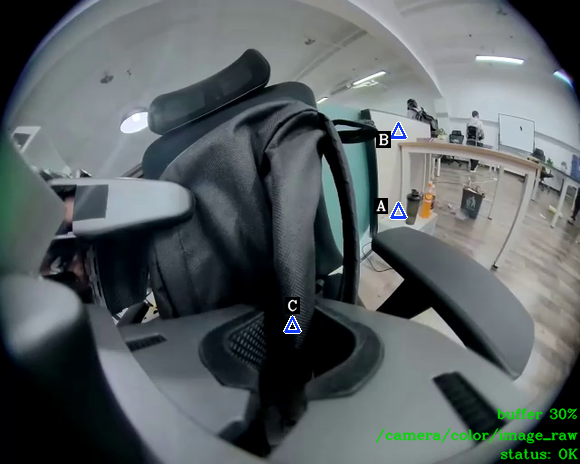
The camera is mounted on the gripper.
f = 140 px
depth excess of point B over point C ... 63.9cm.
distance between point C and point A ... 115.1cm.
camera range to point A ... 88.6cm.
